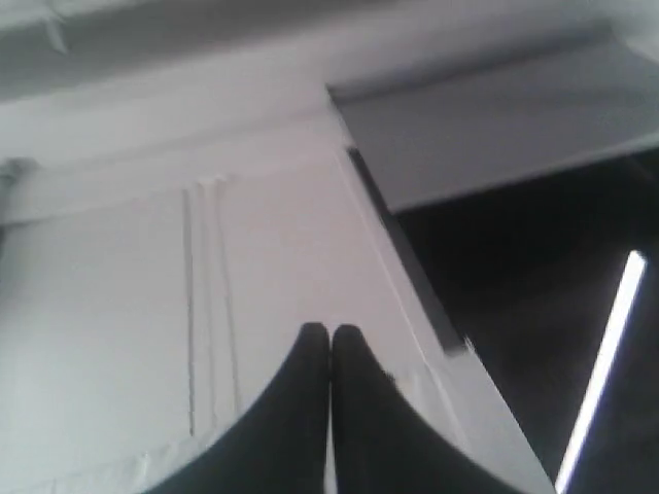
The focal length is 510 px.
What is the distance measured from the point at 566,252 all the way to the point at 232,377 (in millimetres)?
286

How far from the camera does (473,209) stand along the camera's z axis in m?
0.47

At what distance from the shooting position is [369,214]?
45.1 centimetres

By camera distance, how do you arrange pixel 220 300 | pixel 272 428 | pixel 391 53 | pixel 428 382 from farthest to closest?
1. pixel 391 53
2. pixel 220 300
3. pixel 428 382
4. pixel 272 428

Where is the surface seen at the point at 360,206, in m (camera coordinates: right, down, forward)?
(0.030, -0.018, 0.460)

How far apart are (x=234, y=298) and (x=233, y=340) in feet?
0.12

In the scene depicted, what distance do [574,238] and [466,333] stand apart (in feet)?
0.48

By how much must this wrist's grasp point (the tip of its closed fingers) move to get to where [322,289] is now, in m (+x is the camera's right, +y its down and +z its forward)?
(-0.003, 0.017, 0.272)

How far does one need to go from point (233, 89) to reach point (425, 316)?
29.7 centimetres

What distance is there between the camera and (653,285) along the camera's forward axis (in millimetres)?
387

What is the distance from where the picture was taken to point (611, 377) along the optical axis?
1.121 feet

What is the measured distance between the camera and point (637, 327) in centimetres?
36.4

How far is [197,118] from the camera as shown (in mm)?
524

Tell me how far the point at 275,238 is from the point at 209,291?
0.07 m

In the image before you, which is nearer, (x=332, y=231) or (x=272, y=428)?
(x=272, y=428)

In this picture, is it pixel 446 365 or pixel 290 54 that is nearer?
pixel 446 365

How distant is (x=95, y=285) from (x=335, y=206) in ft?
0.70

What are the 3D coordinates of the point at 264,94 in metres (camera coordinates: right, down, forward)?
(-0.065, -0.135, 0.521)

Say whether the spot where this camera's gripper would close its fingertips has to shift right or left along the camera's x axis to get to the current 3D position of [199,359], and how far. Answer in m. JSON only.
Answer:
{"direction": "left", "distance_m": 0.091}

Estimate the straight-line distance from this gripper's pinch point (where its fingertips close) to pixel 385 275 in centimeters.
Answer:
28.2

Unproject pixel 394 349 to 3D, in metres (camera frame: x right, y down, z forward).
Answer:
(0.046, 0.085, 0.348)

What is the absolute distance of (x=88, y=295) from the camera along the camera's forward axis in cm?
41.6

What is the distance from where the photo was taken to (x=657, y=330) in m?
0.36

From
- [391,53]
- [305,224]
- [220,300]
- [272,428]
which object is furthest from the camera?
[391,53]

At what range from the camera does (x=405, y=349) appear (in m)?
0.35

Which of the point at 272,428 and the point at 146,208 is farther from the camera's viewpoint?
the point at 146,208

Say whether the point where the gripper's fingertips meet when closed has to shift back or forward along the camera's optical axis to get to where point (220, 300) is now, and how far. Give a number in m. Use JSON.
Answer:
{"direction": "forward", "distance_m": 0.275}
